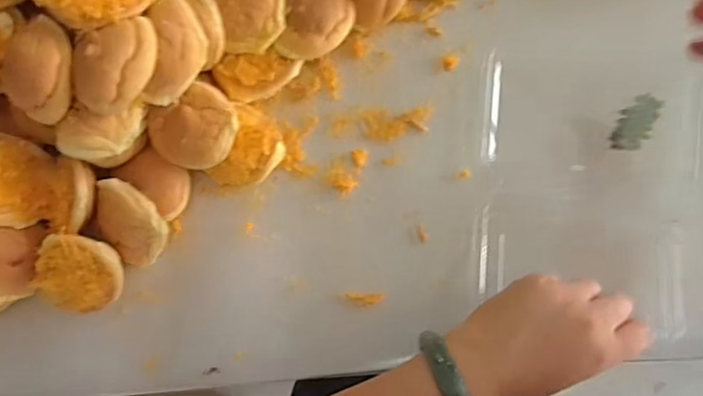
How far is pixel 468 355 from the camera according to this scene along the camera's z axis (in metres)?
0.36

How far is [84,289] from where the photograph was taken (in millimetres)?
457

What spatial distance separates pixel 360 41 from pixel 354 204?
5.73 inches

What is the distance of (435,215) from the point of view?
46.5 cm

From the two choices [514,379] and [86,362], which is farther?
[86,362]

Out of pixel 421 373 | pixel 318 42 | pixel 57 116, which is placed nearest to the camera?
pixel 421 373

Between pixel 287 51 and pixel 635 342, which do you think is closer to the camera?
pixel 635 342

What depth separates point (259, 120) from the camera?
471mm

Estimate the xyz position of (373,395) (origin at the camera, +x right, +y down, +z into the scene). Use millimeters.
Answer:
(13, 123, 333)

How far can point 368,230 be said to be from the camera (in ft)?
1.55

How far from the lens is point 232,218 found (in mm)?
481

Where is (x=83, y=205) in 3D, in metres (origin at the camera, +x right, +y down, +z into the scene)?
(-0.228, 0.007, 0.449)

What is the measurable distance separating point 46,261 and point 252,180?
0.19m

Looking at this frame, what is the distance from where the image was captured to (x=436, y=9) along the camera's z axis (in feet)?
1.59

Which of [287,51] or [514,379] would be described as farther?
[287,51]

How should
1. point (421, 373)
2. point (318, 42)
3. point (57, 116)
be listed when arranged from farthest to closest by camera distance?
point (318, 42), point (57, 116), point (421, 373)

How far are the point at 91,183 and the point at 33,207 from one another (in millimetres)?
62

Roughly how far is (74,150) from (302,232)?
0.649 feet

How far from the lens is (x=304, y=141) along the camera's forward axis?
48.5cm

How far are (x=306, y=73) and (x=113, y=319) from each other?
0.932ft

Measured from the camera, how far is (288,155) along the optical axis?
484 mm

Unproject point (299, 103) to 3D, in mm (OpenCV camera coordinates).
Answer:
(-48, -84, 490)

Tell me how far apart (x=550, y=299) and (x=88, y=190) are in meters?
0.38
